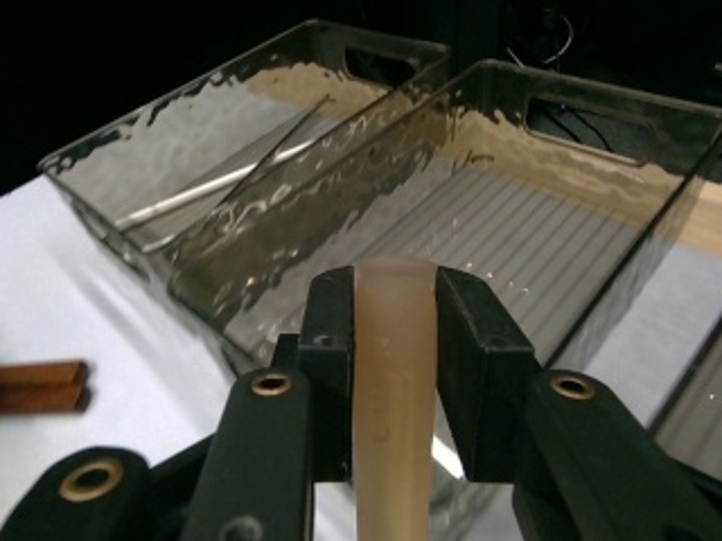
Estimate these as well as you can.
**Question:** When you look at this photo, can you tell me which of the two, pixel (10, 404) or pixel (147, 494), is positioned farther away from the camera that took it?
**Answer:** pixel (10, 404)

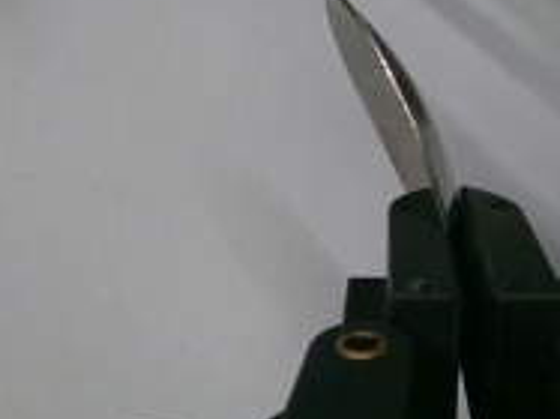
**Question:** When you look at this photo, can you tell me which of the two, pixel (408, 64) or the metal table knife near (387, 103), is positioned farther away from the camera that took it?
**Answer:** pixel (408, 64)

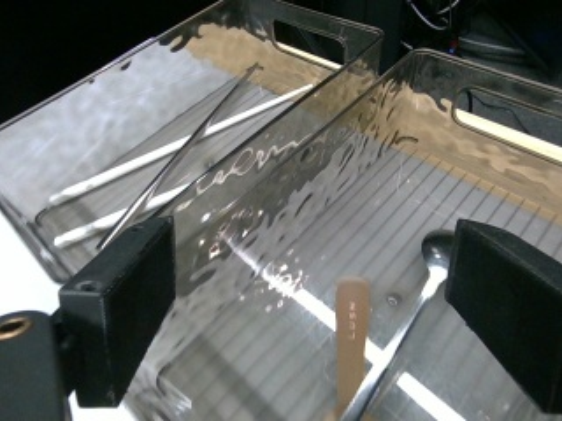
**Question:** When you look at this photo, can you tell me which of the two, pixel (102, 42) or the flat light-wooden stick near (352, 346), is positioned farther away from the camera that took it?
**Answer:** pixel (102, 42)

